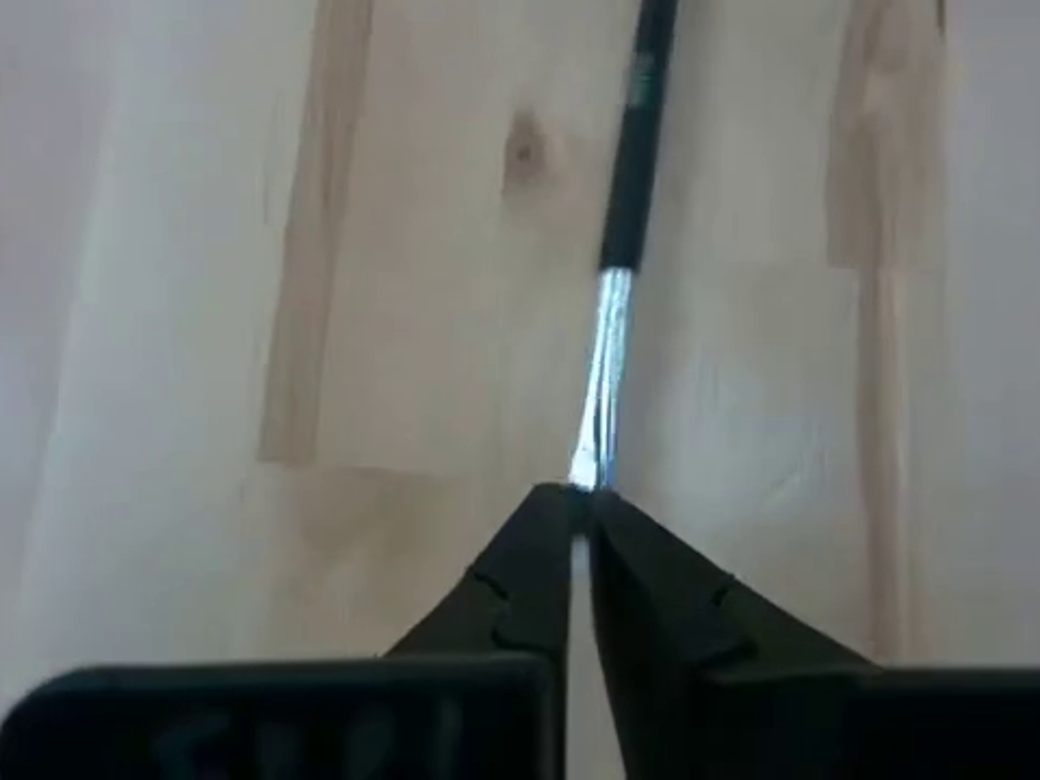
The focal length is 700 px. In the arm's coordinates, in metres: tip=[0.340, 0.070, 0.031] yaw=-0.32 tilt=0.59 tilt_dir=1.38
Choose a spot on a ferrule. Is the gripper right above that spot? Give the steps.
Ferrule: at (605, 356)
Where the gripper would land: (586, 526)
Error right in the picture ~ 0.004 m
Error up in the picture ~ 0.032 m
Picture right, in the arm's axes = (cos(yaw), sin(yaw)) = (cos(-0.32), sin(-0.32)) = (0.949, -0.315)
Picture up, in the arm's axes = (-sin(yaw), cos(yaw)) = (0.315, 0.949)
Move = error right * picture right + error up * picture up = 0.004 * (0.949, -0.315) + 0.032 * (0.315, 0.949) = (0.014, 0.029) m
Target = tip + move = (0.340, 0.070) + (0.014, 0.029) = (0.354, 0.099) m
Length of the move = sqrt(0.014**2 + 0.029**2) = 0.032 m
Lined up (within 0.02 m)? 0.032 >= 0.02, so no
